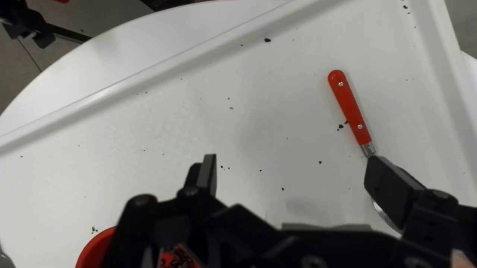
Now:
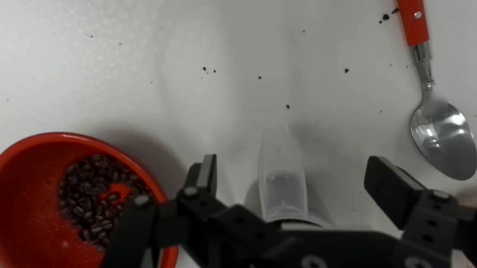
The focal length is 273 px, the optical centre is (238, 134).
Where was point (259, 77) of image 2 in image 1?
[260, 170]
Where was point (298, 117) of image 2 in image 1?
[291, 195]
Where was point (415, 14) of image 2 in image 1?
[358, 126]
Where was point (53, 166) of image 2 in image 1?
hidden
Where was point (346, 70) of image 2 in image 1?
[320, 162]
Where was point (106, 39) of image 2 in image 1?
[154, 152]
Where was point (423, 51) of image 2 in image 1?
[369, 148]
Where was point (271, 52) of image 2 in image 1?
[266, 153]
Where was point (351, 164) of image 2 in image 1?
[334, 227]
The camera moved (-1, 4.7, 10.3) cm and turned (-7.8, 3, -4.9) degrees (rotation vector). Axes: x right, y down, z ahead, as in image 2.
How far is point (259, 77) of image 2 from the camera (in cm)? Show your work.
In image 1: (260, 170)
Lens distortion: small
Without the rotation = (260, 170) rotated by (7.8, -3, 4.9) degrees = (244, 134)
Disparity in y = 134 - 77 = 57 px
Pixels from centre = 134 - 134 = 0 px
Depth = (focal length * move down - pixels from centre * move ahead) / disparity = (273 * 4.7 - 0 * 10.3) / 57 = (1283.1 - 0) / 57 = 1283.1 / 57 = 22.5 cm
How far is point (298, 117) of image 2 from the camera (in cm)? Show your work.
In image 1: (291, 195)
Lens distortion: small
Without the rotation = (291, 195) rotated by (7.8, -3, 4.9) degrees = (272, 160)
Disparity in y = 160 - 117 = 43 px
Pixels from centre = 160 - 134 = 26 px
Depth = (focal length * move down - pixels from centre * move ahead) / disparity = (273 * 4.7 - 26 * 10.3) / 43 = (1283.1 - 267.8) / 43 = 1015.3 / 43 = 23.6 cm
